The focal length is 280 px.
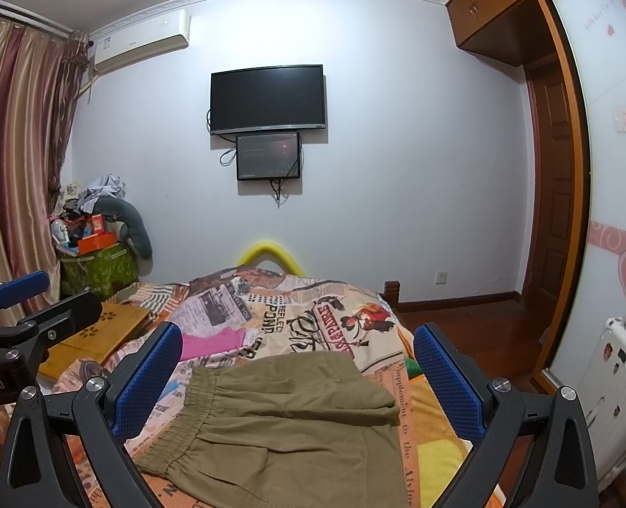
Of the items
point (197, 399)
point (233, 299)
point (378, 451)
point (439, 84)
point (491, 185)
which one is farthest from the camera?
point (491, 185)

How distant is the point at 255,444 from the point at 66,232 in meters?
2.042

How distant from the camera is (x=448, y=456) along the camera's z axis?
341 mm

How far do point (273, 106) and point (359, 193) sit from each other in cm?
78.2

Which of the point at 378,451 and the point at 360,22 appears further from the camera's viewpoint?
the point at 360,22

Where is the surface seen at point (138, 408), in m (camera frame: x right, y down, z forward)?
(-0.057, 0.053, 0.068)

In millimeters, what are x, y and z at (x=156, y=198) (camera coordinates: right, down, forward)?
(-1101, -391, 1703)

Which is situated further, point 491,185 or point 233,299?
point 491,185

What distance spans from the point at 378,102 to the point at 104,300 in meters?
2.205

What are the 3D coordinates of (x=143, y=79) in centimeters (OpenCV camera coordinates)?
(-124.7, -131.1, 147.0)

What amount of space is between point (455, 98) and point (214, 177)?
70.98 inches

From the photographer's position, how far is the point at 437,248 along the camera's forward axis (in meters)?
1.871

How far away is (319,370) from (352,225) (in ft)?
4.324

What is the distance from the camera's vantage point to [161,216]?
173.7 cm

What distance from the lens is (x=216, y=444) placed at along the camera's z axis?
1.041 ft

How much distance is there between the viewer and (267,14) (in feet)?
4.534

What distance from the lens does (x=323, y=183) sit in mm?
1728

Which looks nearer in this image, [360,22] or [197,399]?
[197,399]

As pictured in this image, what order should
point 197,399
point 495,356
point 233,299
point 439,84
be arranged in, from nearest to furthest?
point 197,399
point 233,299
point 495,356
point 439,84

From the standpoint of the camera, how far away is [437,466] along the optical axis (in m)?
0.324

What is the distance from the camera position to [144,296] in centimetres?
113.1

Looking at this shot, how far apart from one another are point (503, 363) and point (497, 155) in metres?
1.484

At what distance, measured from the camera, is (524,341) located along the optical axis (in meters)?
1.413
